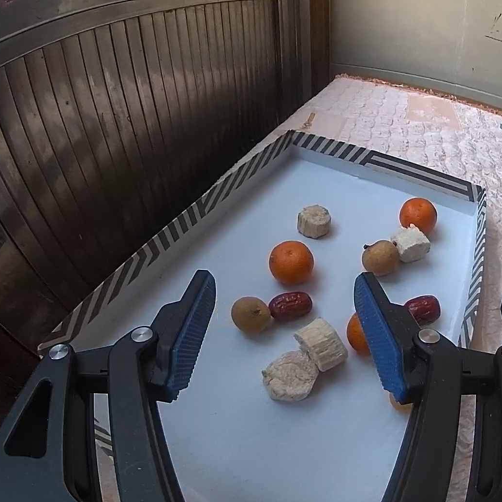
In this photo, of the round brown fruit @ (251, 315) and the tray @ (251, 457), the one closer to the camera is the tray.
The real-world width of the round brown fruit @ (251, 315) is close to 2.5 cm.
